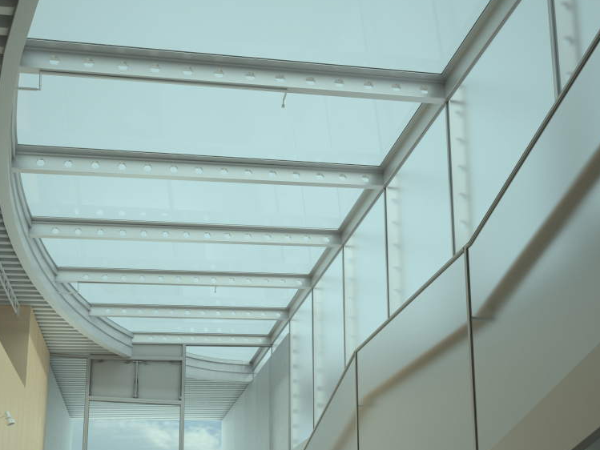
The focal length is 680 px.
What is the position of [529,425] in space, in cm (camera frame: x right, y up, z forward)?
(86, -71, 247)

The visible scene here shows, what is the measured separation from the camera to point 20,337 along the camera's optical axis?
11012mm

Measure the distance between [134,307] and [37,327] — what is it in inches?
73.6

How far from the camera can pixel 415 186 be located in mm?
8297

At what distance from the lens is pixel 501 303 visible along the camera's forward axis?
2875 millimetres

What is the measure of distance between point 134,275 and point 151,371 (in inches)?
140

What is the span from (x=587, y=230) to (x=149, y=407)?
41.6ft

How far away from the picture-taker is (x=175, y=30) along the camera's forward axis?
22.6 feet

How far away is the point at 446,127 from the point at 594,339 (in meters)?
5.60

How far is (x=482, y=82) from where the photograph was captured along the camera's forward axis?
7.09 metres

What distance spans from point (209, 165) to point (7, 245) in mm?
3022

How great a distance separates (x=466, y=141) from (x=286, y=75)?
6.09 ft

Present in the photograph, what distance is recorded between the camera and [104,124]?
7.99m

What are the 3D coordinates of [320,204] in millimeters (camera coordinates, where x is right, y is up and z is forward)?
(283, 250, 10040)

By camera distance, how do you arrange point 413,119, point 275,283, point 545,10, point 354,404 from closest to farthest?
point 354,404 → point 545,10 → point 413,119 → point 275,283

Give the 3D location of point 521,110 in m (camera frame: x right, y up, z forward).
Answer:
(1.80, 0.86, 6.28)

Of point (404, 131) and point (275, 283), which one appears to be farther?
point (275, 283)

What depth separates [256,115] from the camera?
26.6 ft

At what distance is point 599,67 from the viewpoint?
258cm

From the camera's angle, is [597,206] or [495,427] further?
[495,427]

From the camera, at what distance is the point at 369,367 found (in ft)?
14.0

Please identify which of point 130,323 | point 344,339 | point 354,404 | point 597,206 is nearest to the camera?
point 597,206

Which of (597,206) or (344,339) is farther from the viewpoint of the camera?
(344,339)
